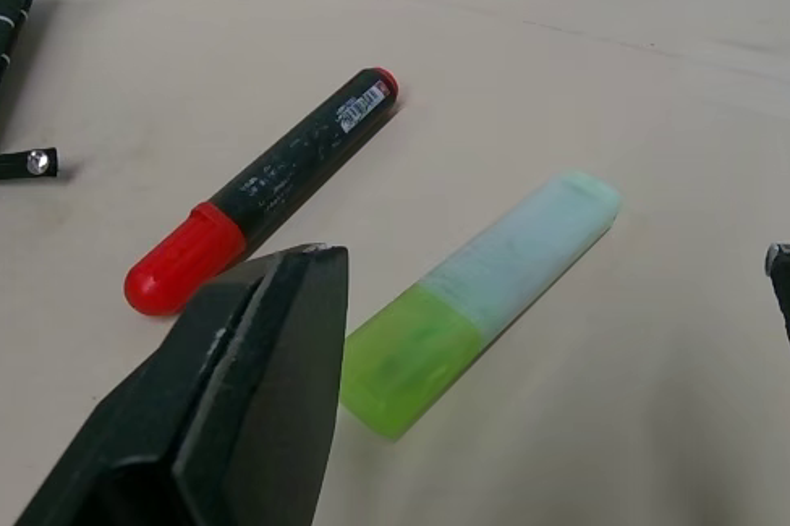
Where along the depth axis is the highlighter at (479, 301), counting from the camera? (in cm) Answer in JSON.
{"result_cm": 17.0}
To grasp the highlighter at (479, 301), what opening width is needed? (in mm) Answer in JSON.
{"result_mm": 26}
